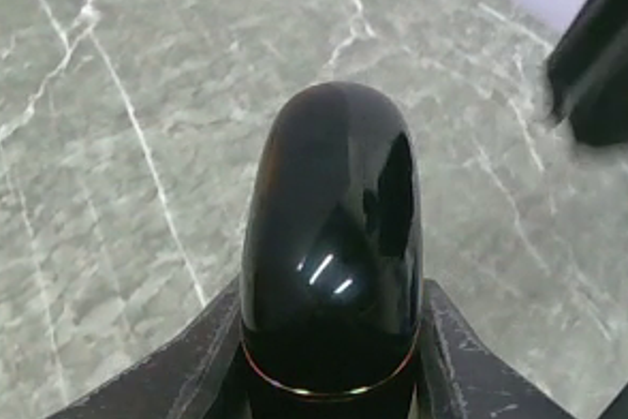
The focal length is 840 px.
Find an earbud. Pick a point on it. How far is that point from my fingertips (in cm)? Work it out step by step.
Where the fingertips would meet: pixel (346, 293), depth ≈ 14.9 cm
Earbud: pixel (332, 236), depth ≈ 10.4 cm
Ahead = object depth - fingertip depth = 10.4 - 14.9 = -4.5 cm
Right of the fingertips ≈ 0.0 cm
Down from the fingertips ≈ -1.2 cm
Total distance = √(ahead² + right² + down²) = √((-4.5)² + 0.0² + (-1.2)²) = 4.7 cm
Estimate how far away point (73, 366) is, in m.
0.388
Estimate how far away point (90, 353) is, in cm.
39.6
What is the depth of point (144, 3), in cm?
61.6
